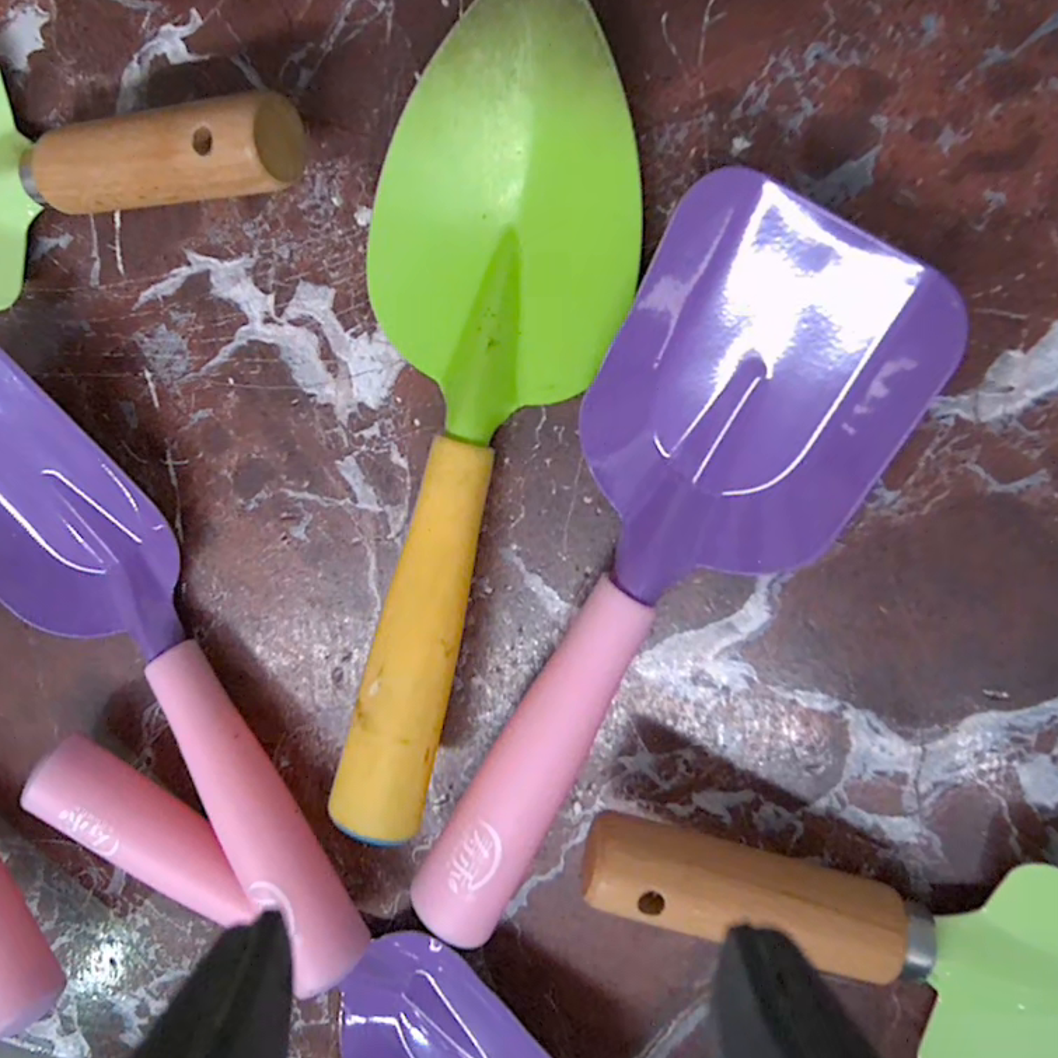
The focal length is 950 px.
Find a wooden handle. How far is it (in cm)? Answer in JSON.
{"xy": [671, 879], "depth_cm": 23.5}
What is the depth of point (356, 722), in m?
0.25
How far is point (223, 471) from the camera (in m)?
0.29
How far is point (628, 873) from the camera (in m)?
0.24
